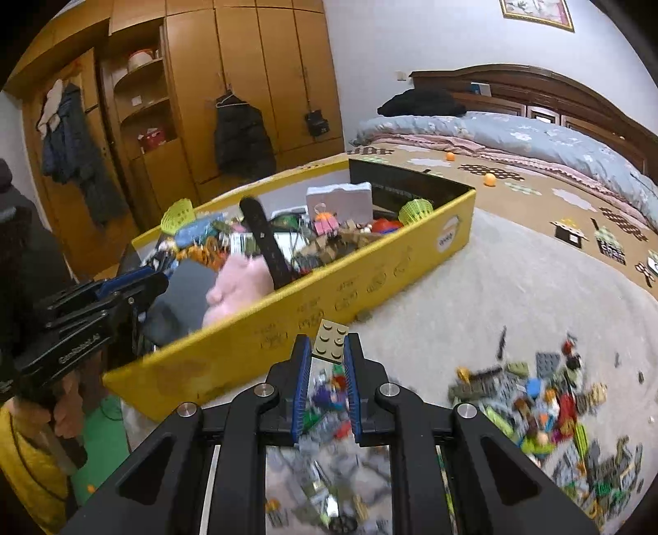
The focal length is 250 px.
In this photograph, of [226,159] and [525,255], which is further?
[226,159]

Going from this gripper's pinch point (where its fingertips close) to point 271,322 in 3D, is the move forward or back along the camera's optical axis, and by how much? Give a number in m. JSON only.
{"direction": "forward", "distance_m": 0.073}

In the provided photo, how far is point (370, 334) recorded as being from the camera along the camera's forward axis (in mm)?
257

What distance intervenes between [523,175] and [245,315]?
1.047 metres

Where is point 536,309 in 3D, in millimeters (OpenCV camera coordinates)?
(259, 41, 235)

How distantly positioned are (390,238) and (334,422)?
172 mm

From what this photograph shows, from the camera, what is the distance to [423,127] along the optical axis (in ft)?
3.627

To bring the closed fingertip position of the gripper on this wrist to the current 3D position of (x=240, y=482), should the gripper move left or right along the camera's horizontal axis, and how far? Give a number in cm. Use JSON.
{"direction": "left", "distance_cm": 2.2}

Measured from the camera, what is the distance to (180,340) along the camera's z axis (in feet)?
0.643

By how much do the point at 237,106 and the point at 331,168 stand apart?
163.1cm

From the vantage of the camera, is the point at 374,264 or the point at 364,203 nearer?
the point at 374,264

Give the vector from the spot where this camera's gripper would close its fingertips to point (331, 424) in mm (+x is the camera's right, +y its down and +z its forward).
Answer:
(0, 82, 50)

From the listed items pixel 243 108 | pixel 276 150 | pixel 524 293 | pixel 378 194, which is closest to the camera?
pixel 524 293

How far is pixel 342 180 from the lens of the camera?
0.547m

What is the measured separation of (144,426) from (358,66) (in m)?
2.744

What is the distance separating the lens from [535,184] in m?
0.624

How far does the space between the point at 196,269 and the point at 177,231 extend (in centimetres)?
12.1

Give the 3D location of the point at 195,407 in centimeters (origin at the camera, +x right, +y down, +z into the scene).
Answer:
(-4.4, 4.3, 6.6)

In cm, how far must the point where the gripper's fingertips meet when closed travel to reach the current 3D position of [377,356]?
12.1

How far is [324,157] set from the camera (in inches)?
93.52

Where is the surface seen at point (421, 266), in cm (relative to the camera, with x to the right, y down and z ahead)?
(11.6, -1.3, 30.6)

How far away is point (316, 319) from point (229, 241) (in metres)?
0.143

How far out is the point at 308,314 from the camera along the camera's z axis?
0.739ft

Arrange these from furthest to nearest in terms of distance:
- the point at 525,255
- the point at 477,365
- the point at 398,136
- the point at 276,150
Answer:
the point at 276,150 > the point at 398,136 > the point at 525,255 > the point at 477,365

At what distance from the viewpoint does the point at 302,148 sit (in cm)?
216.6

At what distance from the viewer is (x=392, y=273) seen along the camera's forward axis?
0.272 metres

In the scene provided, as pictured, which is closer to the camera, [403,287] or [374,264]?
[374,264]
